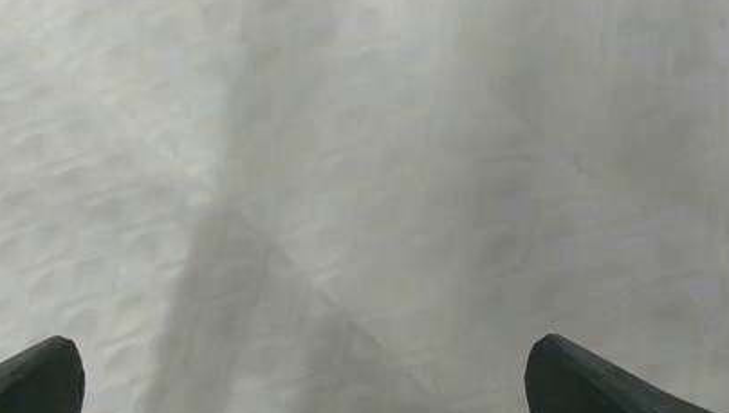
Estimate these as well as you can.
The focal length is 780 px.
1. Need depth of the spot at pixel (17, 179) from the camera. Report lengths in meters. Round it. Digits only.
0.19
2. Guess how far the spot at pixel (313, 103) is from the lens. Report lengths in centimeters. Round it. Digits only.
19
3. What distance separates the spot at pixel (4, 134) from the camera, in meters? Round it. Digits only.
0.20
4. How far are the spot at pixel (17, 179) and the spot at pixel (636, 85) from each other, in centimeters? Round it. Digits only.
15
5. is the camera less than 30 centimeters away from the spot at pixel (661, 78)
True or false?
True.
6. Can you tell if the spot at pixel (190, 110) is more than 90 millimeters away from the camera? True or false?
True.
